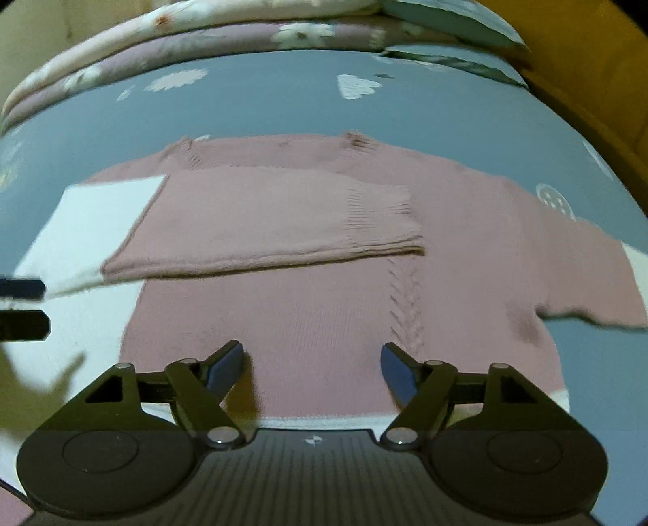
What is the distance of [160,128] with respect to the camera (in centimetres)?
34.4

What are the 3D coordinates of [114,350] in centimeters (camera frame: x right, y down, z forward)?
(-12.4, 4.5, 15.5)

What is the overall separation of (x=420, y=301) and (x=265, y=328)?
0.09 metres

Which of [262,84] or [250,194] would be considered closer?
[250,194]

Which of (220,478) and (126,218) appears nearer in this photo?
(220,478)

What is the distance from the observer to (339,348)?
158mm

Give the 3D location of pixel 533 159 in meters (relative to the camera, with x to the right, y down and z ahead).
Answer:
(0.304, -0.164, 0.311)

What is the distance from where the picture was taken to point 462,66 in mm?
574

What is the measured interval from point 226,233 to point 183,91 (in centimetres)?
43.4

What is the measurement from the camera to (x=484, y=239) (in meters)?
0.20

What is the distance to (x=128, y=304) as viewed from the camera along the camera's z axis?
17.5 centimetres

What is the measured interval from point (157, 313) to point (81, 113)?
2.237ft

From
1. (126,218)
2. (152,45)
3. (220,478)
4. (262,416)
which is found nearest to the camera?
(220,478)

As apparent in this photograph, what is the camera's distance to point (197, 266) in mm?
187

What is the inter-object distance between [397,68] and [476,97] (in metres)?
0.19

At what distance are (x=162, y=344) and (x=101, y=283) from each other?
0.272ft

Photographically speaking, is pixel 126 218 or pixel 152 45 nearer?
pixel 126 218

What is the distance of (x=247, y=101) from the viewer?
37.8 centimetres

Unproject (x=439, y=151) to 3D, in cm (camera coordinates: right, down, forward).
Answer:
(14.0, -14.1, 29.3)

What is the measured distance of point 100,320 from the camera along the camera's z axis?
167mm

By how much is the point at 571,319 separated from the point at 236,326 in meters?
0.24

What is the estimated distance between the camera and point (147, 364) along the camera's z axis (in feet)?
0.49

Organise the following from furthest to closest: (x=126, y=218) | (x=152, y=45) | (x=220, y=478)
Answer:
(x=152, y=45)
(x=126, y=218)
(x=220, y=478)
